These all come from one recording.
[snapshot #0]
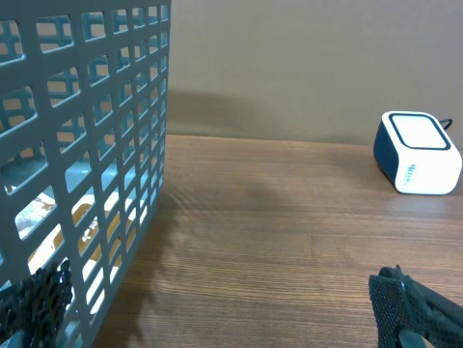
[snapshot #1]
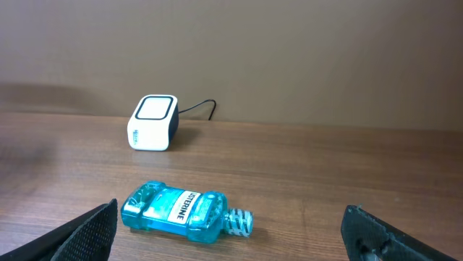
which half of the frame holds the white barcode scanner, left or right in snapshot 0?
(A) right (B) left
(A) right
